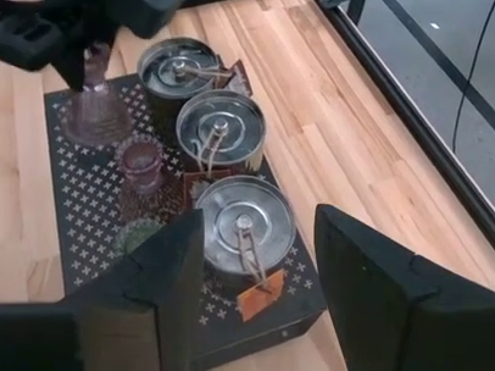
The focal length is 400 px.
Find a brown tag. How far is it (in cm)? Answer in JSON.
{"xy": [257, 298], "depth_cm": 27.8}
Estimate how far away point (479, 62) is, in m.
1.882
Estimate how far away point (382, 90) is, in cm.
64.8
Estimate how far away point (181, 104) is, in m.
0.361
